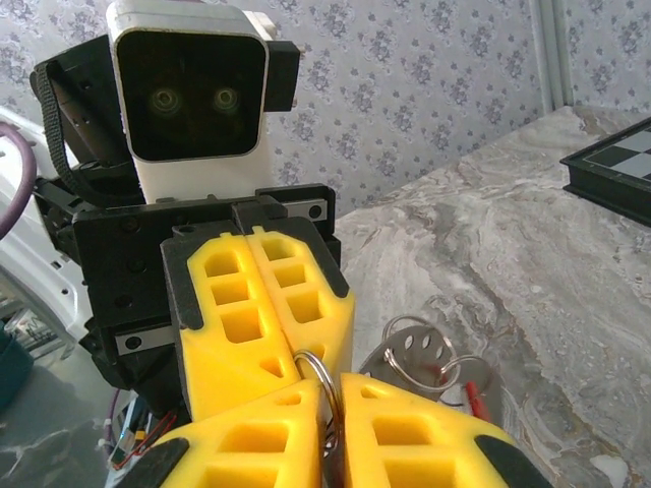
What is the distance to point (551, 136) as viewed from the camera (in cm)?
64.8

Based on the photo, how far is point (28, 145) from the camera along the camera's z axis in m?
0.274

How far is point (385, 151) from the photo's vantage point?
0.742m

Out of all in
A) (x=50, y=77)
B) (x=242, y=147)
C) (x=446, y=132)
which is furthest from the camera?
(x=446, y=132)

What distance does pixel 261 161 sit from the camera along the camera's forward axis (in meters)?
0.156

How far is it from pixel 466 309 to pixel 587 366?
0.402 ft

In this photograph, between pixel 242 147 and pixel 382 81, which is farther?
pixel 382 81

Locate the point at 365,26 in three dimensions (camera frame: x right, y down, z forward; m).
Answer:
(0.064, -0.357, 0.647)

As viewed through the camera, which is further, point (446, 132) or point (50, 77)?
point (446, 132)

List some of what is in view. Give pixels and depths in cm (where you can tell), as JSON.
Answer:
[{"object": "keyring", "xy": [328, 380]}, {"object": "key", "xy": [475, 394], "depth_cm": 32.3}]

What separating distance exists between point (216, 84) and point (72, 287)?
33.7cm

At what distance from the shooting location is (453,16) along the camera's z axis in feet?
2.200

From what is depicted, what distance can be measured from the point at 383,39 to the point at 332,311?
0.663m

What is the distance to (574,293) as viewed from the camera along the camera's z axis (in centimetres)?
37.8

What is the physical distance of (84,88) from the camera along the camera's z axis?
0.181m

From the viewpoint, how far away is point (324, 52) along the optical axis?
2.127 ft

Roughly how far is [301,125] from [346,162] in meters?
0.107

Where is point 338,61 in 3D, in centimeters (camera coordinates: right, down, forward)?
(1.9, -30.5, 65.8)
